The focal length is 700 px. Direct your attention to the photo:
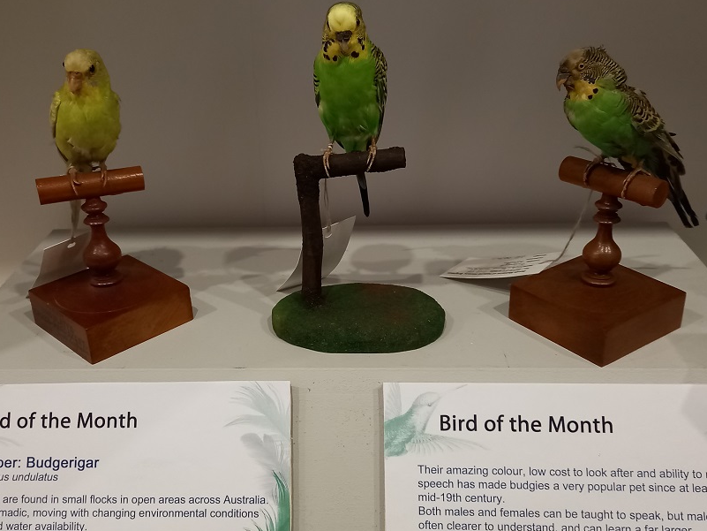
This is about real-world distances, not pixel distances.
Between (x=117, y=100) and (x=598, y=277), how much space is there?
22.8 inches

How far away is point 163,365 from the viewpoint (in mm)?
745

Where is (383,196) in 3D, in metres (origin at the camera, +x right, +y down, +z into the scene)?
(0.05, -0.11, 1.09)

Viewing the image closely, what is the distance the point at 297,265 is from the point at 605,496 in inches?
17.1

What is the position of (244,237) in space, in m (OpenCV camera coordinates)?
(-0.17, -0.04, 1.08)

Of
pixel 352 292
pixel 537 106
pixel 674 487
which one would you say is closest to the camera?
pixel 674 487

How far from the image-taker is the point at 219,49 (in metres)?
0.97

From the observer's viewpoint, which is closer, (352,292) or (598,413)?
(598,413)

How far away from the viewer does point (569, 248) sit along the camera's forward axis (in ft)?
3.29

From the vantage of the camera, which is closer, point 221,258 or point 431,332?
point 431,332

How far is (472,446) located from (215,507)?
0.26 meters

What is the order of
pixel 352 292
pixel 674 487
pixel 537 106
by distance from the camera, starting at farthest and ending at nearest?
pixel 537 106, pixel 352 292, pixel 674 487

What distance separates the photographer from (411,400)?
709 millimetres

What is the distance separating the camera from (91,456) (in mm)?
695

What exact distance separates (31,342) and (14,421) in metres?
0.12

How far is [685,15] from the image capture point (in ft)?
3.14

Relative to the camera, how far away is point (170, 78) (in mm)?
991

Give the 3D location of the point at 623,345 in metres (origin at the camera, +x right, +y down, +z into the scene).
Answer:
(0.29, 0.08, 0.76)

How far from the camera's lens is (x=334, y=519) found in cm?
71

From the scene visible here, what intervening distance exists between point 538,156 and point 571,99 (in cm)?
33

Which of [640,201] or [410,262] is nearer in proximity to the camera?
[640,201]

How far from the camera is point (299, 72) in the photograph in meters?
0.99

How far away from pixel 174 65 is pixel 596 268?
2.07 feet
